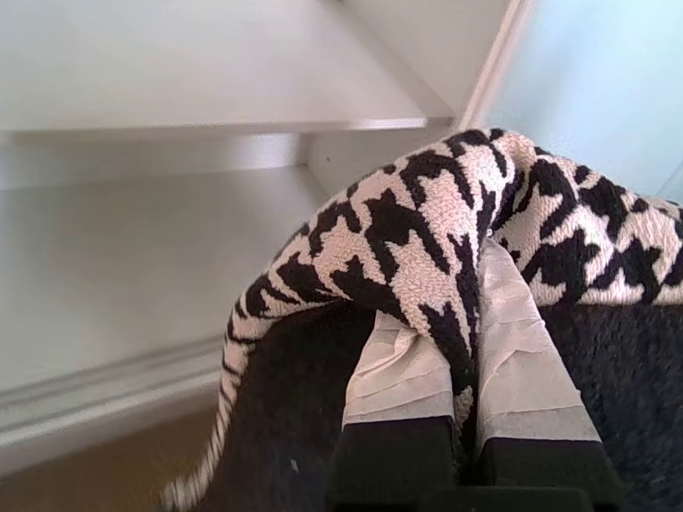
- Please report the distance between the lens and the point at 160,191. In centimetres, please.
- About 117.8 centimetres.
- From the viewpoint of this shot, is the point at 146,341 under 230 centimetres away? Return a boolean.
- true
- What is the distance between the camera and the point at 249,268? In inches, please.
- That's 44.7 inches.
